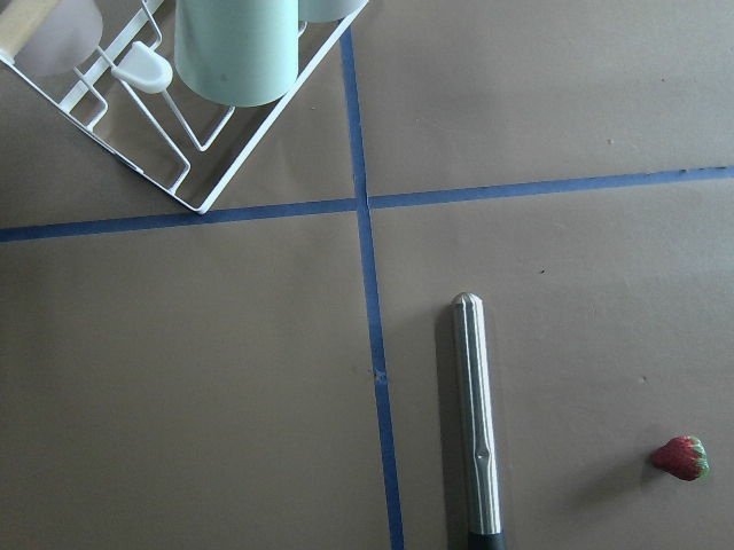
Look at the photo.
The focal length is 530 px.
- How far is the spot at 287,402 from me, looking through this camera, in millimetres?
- 397 mm
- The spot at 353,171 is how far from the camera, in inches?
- 16.3 in
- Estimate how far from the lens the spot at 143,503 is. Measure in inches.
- 15.1 in
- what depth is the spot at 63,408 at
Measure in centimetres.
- 38.5 cm
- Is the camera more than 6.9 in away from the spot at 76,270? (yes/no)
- yes
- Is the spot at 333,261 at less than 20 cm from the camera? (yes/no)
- no
